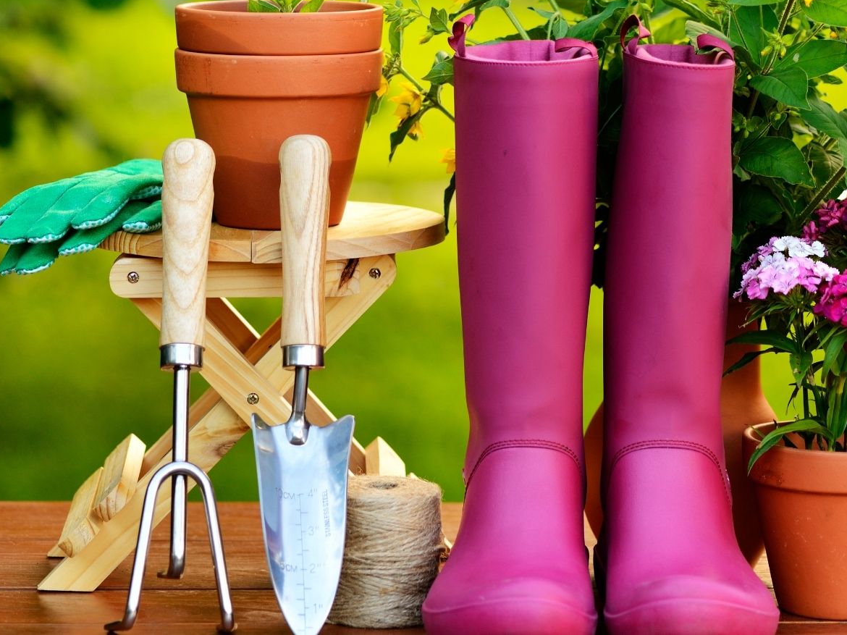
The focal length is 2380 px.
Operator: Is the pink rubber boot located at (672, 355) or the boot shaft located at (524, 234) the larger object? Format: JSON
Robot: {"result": "pink rubber boot"}
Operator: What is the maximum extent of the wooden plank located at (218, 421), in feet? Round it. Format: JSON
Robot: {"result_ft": 1}
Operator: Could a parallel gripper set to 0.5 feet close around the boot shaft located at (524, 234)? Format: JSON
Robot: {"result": true}
